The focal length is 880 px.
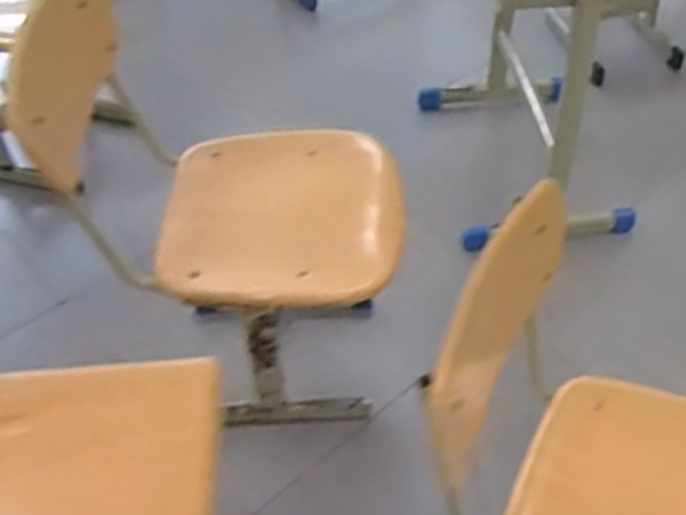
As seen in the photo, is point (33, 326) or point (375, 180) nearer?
point (375, 180)

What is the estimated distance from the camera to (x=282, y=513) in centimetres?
166.2

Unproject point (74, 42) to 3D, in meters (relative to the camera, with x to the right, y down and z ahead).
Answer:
(-0.358, -0.303, 1.309)

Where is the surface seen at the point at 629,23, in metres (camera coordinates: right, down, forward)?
(0.873, -0.712, 2.536)

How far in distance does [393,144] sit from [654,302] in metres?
0.889

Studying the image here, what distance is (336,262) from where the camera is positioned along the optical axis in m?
1.482

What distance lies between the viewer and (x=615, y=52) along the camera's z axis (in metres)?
2.558

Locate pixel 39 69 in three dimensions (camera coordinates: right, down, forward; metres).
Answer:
(-0.372, -0.244, 1.214)

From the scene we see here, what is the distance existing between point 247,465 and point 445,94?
119.6cm

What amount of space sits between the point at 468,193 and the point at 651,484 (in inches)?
54.28

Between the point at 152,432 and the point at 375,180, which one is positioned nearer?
the point at 152,432

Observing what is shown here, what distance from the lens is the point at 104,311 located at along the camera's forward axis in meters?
1.956

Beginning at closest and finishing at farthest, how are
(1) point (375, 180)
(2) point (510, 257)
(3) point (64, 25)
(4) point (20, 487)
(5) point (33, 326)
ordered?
(4) point (20, 487) < (2) point (510, 257) < (3) point (64, 25) < (1) point (375, 180) < (5) point (33, 326)

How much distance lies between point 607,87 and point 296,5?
39.99 inches

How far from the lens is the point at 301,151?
162.5cm

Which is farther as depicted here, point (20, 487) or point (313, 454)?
point (313, 454)

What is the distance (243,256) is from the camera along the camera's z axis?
1.445 meters

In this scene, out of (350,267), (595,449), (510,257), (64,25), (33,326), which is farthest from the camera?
(33,326)

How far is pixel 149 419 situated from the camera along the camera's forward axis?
83.9 centimetres

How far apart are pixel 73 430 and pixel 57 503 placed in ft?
0.209

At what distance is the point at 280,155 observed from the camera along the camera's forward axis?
1.613 metres

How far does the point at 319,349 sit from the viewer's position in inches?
75.24

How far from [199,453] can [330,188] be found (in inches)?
32.89
